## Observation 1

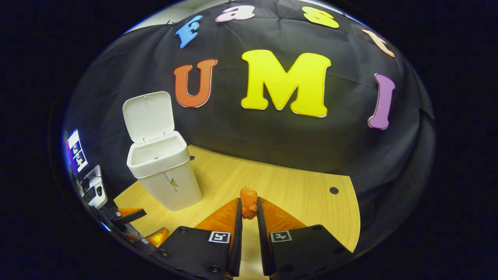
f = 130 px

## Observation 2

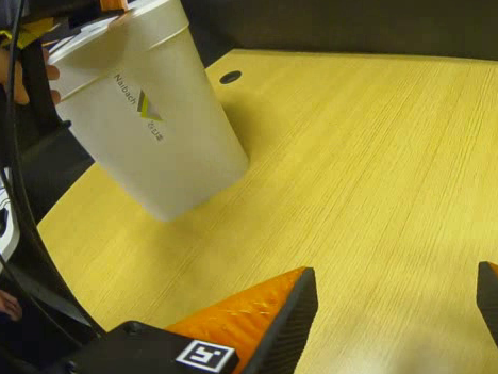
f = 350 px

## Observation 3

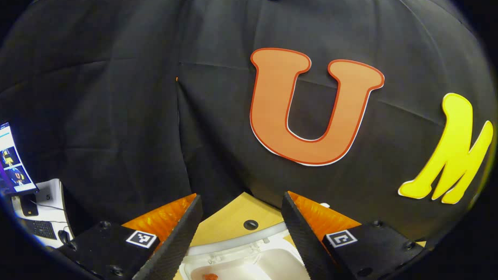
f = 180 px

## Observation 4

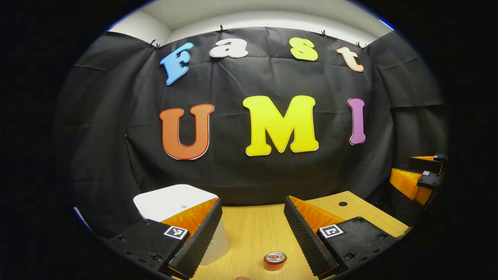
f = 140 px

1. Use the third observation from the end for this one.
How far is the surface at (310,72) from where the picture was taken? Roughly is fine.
605 mm
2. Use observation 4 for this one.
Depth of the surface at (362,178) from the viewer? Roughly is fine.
559 mm
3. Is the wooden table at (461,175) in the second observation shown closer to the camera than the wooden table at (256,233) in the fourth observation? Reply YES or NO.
YES
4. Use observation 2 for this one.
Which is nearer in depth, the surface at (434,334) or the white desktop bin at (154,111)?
the surface at (434,334)
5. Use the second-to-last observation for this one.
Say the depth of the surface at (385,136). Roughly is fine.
266 mm
